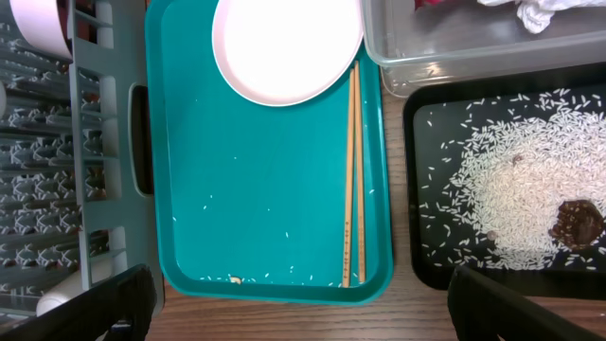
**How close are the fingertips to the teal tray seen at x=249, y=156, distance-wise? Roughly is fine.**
30 centimetres

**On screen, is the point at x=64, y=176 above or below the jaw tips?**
above

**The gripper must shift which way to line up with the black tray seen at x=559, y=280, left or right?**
right

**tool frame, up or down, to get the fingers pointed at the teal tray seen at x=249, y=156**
down

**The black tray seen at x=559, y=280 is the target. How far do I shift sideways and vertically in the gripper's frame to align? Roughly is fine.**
23 centimetres to the right, then 13 centimetres down

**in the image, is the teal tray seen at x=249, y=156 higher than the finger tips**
yes

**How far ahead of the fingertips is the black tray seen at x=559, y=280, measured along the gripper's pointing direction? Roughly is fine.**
14 centimetres

